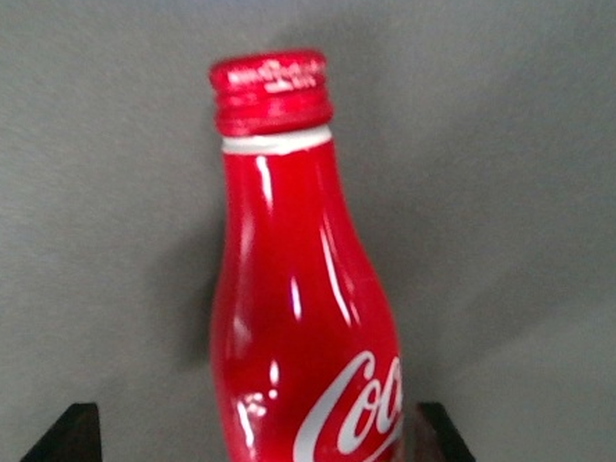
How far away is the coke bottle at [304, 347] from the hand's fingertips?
4 centimetres
